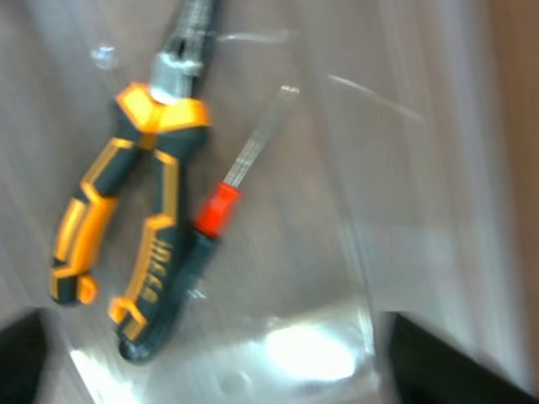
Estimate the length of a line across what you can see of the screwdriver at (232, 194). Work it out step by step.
Real span ≈ 14.6 cm
Edges: (131, 361), (297, 88)
Span in the image = √((297 − 131)² + (361 − 88)²) = 320 px
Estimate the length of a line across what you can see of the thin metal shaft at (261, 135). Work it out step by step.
Real span ≈ 5.1 cm
Edges: (231, 185), (292, 87)
Span in the image = √((292 − 231)² + (185 − 87)²) = 115 px
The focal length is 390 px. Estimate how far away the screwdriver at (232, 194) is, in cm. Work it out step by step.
Depth = focal length × real span ÷ span in the image = 390 × 14.6 ÷ 320 = 17.8 cm
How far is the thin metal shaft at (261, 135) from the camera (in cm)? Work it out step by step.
Depth = focal length × real span ÷ span in the image = 390 × 5.1 ÷ 115 = 17.3 cm
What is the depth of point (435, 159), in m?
0.176
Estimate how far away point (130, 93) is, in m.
0.159
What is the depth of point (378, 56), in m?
0.165
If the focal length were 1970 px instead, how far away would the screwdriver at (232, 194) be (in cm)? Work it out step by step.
Depth = focal length × real span ÷ span in the image = 1970 × 14.6 ÷ 320 = 89.9 cm
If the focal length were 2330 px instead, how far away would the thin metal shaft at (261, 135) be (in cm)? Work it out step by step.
Depth = focal length × real span ÷ span in the image = 2330 × 5.1 ÷ 115 = 103.3 cm
